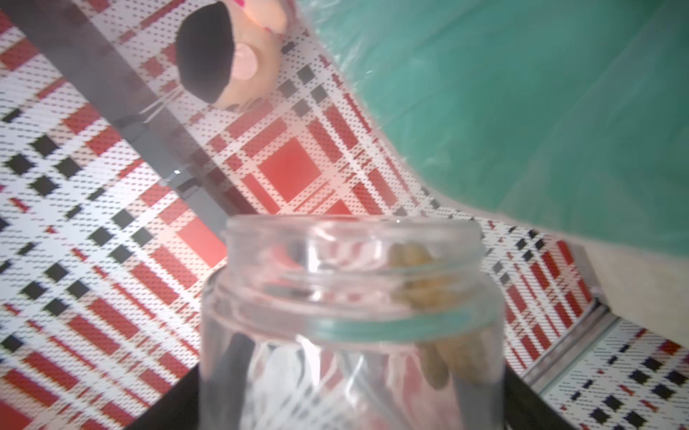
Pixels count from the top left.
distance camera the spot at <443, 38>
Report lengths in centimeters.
It's 16.7 centimeters away.
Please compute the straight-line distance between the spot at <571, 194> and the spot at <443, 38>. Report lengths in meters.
It's about 0.132 meters.
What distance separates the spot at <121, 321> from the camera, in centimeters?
34.5 centimeters.
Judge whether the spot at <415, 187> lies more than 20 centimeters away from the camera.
yes
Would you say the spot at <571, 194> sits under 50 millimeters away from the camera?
no
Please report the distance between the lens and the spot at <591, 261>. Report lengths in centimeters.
It's 46.2 centimeters away.
